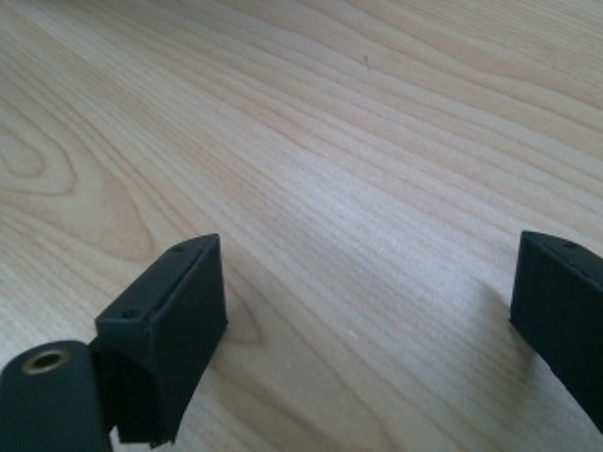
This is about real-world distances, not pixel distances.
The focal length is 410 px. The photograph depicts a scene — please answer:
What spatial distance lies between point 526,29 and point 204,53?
5.05 inches

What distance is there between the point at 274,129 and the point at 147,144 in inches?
1.64

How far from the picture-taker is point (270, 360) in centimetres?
10.1

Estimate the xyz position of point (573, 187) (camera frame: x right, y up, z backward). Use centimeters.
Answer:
(8.4, 1.2, -11.9)

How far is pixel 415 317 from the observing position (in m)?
0.10

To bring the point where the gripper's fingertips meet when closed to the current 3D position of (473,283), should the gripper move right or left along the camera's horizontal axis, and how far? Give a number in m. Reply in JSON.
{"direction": "right", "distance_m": 0.029}

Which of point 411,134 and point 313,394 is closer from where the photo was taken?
point 313,394

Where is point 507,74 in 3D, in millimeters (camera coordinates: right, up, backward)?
(76, 56, -145)

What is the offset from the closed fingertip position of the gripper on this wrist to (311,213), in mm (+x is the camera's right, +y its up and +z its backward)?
(-14, 10, -9)

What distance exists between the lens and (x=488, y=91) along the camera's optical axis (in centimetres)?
14.1

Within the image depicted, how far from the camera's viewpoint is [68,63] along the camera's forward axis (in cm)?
16.1

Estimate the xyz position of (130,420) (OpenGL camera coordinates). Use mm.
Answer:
(-27, -31, -66)

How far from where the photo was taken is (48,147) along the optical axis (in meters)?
0.14

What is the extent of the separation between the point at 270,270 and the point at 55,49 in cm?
13.0

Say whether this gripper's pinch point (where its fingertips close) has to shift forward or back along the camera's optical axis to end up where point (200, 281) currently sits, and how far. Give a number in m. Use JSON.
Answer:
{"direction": "back", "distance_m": 0.033}

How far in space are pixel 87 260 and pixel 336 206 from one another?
0.07m

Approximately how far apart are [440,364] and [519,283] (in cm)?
2.7

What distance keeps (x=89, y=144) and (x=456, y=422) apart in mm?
137

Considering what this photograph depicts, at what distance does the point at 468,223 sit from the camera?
116 mm

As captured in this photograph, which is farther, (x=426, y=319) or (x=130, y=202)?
(x=130, y=202)

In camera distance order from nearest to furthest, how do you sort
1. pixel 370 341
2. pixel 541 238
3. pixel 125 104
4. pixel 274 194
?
pixel 541 238, pixel 370 341, pixel 274 194, pixel 125 104

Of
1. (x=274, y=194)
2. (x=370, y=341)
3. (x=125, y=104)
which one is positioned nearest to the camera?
(x=370, y=341)

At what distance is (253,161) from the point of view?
0.434ft

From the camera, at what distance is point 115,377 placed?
63mm

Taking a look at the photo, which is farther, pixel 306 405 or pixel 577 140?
pixel 577 140

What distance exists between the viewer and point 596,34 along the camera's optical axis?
0.503 ft

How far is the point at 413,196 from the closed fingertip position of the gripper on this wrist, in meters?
0.03
